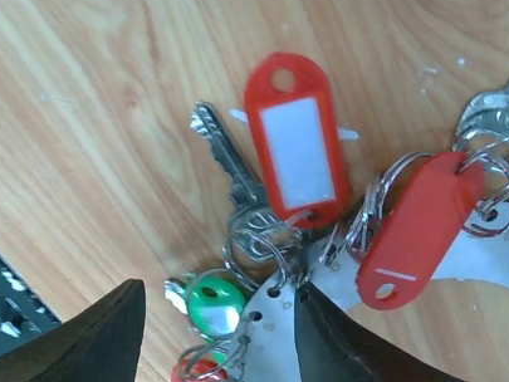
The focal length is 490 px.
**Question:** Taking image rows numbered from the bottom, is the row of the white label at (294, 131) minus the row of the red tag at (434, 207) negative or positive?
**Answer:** positive

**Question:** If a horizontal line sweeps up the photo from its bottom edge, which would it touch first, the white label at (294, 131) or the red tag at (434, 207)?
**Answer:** the red tag

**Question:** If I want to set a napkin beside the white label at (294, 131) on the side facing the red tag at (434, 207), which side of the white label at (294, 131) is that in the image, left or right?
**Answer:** right

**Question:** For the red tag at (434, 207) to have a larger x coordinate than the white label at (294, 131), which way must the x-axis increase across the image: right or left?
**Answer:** right

